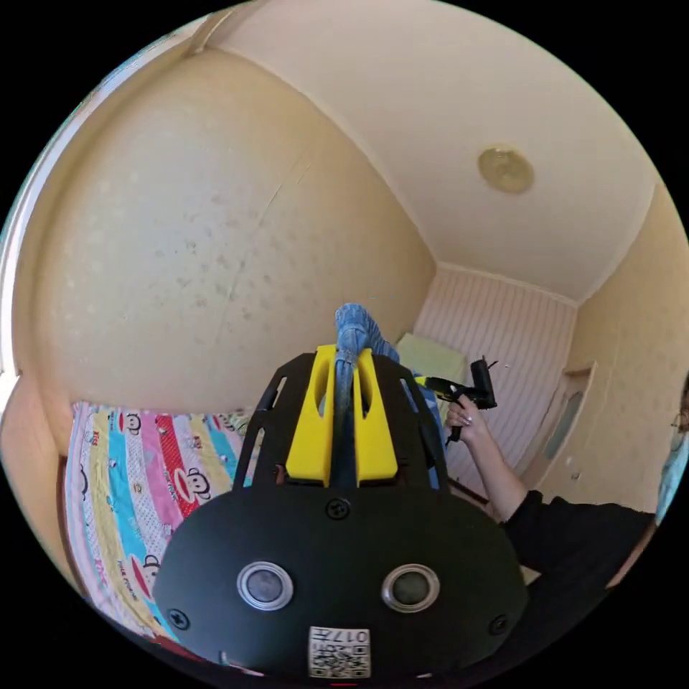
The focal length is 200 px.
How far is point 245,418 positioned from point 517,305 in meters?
3.290

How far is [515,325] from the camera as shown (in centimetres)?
209.9

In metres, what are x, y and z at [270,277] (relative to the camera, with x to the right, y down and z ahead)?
(-0.491, -0.473, 1.194)

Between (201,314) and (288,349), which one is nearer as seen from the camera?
(201,314)

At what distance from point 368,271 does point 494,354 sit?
76.05 inches

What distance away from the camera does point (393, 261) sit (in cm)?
195.6

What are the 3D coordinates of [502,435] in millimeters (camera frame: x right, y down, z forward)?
(1984, 1073, 2000)

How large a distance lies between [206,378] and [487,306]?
3.195 metres

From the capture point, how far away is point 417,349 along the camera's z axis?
2.540 meters

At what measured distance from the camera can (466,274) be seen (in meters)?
2.569

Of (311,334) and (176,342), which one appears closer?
(176,342)

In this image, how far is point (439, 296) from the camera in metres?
2.759

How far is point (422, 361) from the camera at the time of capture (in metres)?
2.456

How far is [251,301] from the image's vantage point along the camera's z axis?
116.7 cm

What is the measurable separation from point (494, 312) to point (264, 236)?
2.787m

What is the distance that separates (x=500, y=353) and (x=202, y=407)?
10.410ft

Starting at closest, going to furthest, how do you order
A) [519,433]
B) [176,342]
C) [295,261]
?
[176,342], [295,261], [519,433]

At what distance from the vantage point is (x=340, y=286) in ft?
5.337

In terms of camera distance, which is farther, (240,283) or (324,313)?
(324,313)

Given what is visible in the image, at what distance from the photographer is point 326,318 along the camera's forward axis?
1.664 metres

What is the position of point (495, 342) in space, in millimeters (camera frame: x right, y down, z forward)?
(1947, -111, 2228)

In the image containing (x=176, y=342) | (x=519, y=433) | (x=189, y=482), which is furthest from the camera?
(x=519, y=433)

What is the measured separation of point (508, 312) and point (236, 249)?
9.998ft
